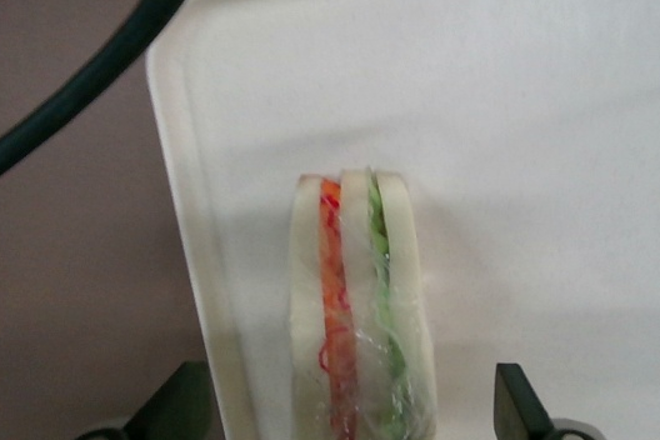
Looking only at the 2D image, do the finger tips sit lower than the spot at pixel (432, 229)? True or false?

true

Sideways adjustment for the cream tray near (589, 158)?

right: 9.6 centimeters

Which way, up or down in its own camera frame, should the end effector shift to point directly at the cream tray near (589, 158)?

up

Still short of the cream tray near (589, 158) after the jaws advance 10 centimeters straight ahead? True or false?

false

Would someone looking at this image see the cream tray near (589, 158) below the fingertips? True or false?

false

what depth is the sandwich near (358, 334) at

17.6 centimeters

